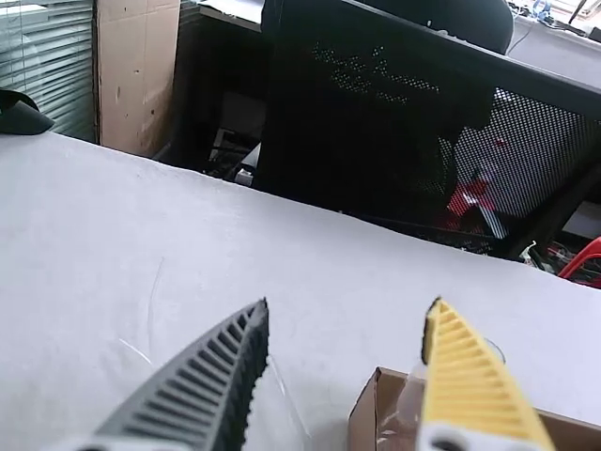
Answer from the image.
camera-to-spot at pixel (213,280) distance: 37.7 centimeters
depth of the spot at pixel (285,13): 53.1 centimeters
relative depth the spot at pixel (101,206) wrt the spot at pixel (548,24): -185.9 centimeters
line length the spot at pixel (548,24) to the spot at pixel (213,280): 263.3 centimeters
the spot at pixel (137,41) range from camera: 136.6 centimeters
